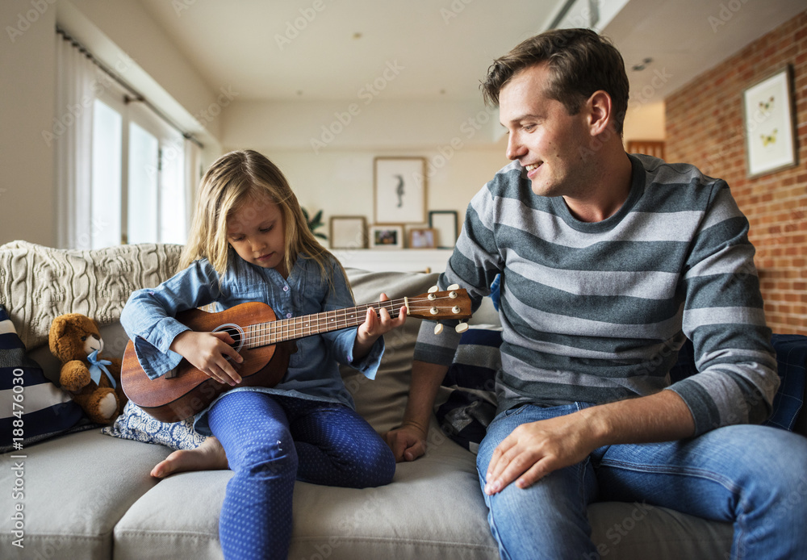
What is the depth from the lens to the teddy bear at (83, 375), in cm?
135.3
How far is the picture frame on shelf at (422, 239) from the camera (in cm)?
664.5
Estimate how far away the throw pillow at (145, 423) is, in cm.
125.5
